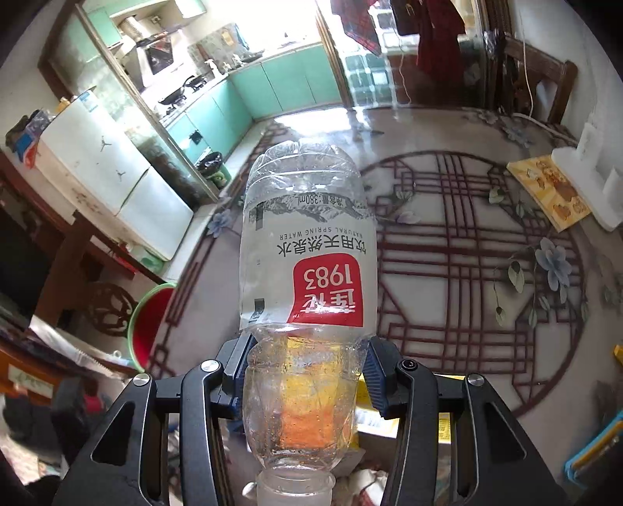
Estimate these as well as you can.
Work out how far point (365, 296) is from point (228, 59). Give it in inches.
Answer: approximately 131.9 in
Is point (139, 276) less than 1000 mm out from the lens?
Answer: no
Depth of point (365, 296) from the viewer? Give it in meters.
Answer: approximately 0.099 m
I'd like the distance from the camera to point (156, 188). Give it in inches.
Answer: approximately 59.7 in
